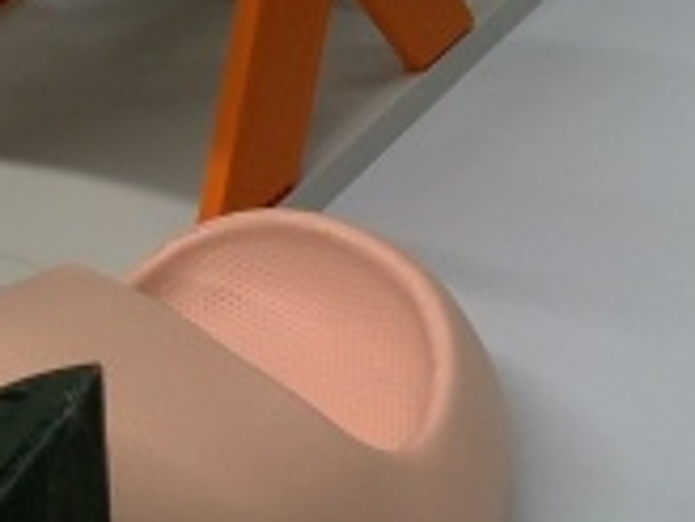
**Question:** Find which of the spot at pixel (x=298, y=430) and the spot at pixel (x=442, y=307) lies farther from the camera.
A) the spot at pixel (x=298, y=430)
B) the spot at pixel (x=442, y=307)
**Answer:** B

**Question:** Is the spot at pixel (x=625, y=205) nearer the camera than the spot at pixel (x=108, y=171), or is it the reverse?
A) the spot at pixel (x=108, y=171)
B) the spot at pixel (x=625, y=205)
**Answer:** B

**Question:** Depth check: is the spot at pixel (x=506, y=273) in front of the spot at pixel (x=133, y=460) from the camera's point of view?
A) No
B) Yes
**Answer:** A

